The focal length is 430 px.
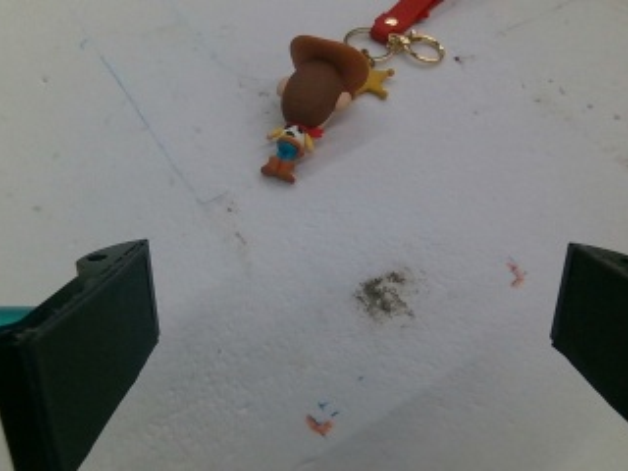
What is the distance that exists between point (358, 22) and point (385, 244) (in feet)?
0.53

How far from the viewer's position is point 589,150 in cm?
21.2

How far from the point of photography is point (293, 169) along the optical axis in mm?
203

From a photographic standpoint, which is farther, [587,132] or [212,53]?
[212,53]

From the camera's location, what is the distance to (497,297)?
169 millimetres

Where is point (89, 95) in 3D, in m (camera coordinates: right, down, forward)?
(-0.121, -0.076, 0.228)

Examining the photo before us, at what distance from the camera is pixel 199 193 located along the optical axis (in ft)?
0.64

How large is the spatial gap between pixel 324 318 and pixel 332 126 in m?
0.10

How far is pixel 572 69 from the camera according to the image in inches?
9.70

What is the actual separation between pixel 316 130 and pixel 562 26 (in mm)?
190

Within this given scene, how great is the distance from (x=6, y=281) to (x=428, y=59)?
9.32 inches

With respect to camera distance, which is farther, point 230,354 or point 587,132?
point 587,132

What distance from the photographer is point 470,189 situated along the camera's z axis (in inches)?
7.81

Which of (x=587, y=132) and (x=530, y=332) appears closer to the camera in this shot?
(x=530, y=332)

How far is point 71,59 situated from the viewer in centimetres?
24.4

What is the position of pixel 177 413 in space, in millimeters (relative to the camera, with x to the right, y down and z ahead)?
(-47, 61, 145)

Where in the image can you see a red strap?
(405,12)

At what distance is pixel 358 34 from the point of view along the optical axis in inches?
10.26

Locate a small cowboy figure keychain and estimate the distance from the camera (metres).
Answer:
(318,89), 0.198 metres

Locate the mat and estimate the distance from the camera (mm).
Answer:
[383,295], 169 mm
